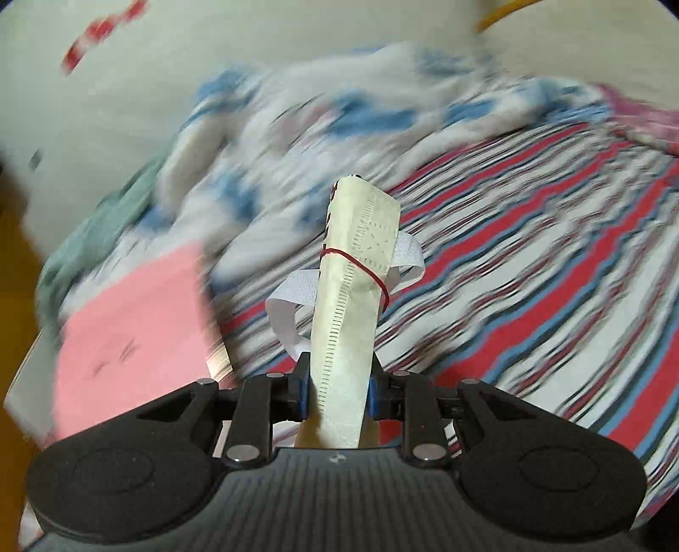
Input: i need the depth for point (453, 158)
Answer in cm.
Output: Looks like 67.5 centimetres.
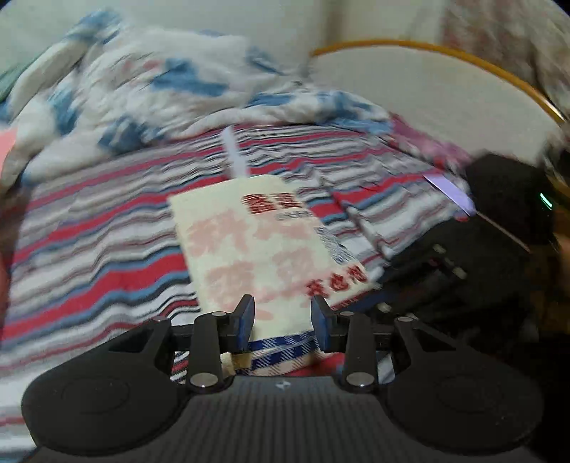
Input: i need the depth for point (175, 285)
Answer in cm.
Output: Looks like 22.4 centimetres.
